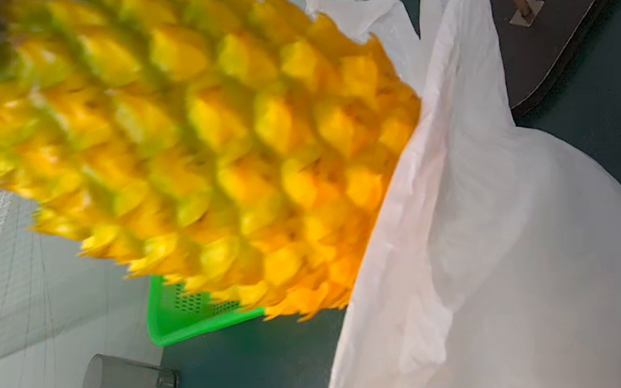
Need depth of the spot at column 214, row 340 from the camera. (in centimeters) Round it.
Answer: 71 centimeters
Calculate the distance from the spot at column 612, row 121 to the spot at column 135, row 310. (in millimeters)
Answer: 799 millimeters
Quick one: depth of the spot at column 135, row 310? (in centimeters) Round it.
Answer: 84 centimeters
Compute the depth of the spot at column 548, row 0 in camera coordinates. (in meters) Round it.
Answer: 0.47 meters
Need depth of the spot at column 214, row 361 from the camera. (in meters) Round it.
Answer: 0.69 meters
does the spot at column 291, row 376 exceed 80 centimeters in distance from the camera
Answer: no
